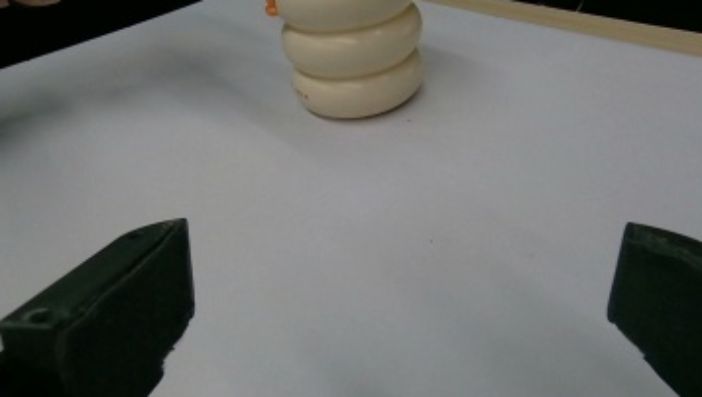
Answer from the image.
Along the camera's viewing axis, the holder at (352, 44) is 0.277 m out.
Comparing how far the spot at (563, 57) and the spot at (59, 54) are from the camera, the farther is the spot at (59, 54).
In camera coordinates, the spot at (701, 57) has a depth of 0.318 m.
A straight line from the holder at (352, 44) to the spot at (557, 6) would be 1.591 m long.
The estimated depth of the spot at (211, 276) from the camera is 0.227 m.
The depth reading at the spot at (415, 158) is 0.276 m.
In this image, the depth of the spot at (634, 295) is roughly 0.078 m.
